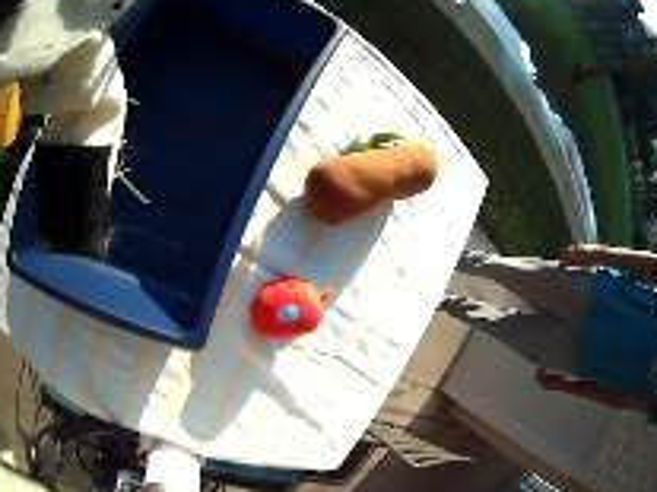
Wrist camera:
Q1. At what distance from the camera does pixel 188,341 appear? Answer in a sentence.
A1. Pixel 188,341 has a depth from the camera of 7.3 inches.

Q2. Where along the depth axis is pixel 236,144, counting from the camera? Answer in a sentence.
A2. The camera sees pixel 236,144 at a depth of 10.7 inches.

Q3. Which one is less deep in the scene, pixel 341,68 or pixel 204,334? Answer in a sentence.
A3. Comparing pixel 341,68 and pixel 204,334, the smaller distance from the camera belongs to pixel 204,334.

